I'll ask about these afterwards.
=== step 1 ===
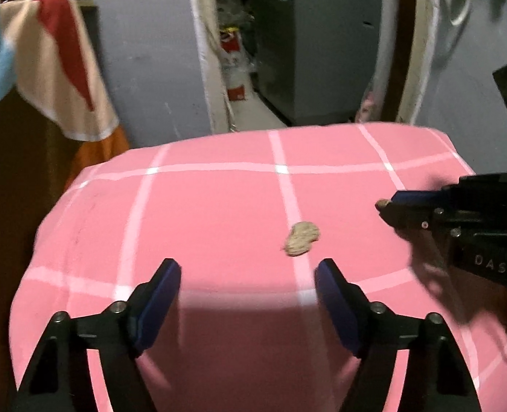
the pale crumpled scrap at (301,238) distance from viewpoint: 131 millimetres.
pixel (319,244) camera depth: 136 millimetres.
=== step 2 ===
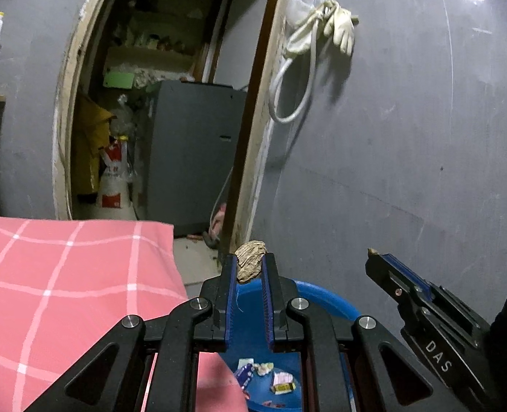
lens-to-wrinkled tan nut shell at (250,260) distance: 118 millimetres.
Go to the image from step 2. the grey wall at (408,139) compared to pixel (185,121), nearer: The grey wall at (408,139).
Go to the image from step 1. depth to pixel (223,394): 77 millimetres.
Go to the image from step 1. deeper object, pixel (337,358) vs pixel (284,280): Pixel (284,280).
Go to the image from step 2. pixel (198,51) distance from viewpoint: 1590 millimetres.
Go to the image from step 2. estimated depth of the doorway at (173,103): 916 millimetres.
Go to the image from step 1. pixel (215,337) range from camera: 97 millimetres.
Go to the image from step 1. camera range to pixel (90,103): 258 millimetres.
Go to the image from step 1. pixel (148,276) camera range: 113 millimetres.
